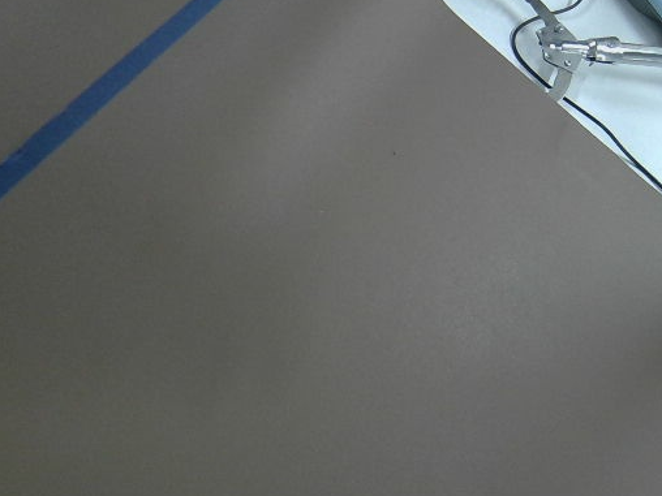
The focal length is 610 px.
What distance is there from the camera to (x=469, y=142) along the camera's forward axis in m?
0.341

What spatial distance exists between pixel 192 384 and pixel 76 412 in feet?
0.137

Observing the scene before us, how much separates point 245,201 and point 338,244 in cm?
4.7

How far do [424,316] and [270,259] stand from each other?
8.0 cm

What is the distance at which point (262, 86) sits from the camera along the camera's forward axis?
0.982ft

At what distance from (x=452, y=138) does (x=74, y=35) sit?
0.194m

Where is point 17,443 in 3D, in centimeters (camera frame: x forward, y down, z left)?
(20.7, 6.7, 10.6)

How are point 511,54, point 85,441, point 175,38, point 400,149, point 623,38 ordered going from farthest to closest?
point 623,38 > point 511,54 > point 400,149 > point 175,38 > point 85,441

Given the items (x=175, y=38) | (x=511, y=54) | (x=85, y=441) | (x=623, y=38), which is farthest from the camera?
(x=623, y=38)

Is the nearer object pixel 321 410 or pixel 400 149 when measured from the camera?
pixel 321 410

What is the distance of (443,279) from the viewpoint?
11.89 inches

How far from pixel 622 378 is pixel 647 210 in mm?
119

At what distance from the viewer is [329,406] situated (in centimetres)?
25.5

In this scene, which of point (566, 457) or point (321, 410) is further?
point (566, 457)

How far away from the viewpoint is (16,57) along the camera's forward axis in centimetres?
25.6

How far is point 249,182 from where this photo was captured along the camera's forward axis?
27.8 centimetres

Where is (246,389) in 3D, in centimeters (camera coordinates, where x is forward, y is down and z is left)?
(24.4, 5.7, 3.4)

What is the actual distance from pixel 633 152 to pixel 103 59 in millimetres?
492

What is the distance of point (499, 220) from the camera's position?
33.0cm

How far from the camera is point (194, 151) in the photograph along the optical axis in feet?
0.895

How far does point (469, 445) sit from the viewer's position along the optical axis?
274 millimetres

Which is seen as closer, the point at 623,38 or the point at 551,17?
the point at 551,17

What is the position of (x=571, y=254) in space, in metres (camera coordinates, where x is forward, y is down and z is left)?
(0.343, 0.004, -0.138)
